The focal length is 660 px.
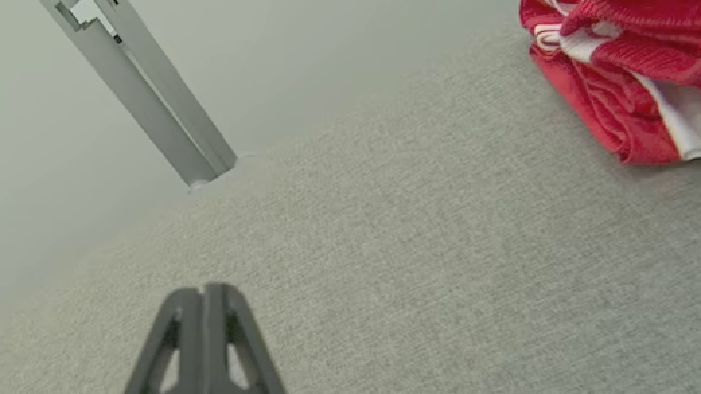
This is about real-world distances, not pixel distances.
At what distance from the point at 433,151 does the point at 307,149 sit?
10.9 cm

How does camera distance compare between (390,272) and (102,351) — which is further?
(102,351)

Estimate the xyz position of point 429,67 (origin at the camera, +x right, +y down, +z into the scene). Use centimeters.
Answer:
(4.9, -8.4, 47.1)

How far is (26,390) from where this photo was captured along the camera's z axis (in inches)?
14.81

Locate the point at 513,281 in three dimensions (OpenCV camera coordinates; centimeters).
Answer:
(6.1, 3.4, 28.0)

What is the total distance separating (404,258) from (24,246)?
26.89 inches

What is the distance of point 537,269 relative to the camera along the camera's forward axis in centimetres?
27.9

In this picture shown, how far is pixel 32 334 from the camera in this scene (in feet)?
1.42

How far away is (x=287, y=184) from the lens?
42.4 centimetres

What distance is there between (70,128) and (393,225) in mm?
553

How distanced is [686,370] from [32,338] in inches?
15.02

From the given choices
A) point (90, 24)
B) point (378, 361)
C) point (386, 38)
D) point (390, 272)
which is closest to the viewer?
point (378, 361)

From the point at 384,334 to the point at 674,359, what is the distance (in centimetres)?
10.1

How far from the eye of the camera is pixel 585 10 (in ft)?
1.03

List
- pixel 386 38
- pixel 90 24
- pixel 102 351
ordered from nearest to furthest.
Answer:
pixel 102 351
pixel 90 24
pixel 386 38

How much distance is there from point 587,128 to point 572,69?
0.131 feet

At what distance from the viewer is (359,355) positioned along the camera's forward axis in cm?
28.2

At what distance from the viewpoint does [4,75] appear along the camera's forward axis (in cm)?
70.8

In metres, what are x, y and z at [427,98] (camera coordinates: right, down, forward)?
(0.044, -0.058, 0.430)

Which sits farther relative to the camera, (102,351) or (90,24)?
(90,24)

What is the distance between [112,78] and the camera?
0.73 meters

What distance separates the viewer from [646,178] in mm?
292

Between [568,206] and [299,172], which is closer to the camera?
[568,206]
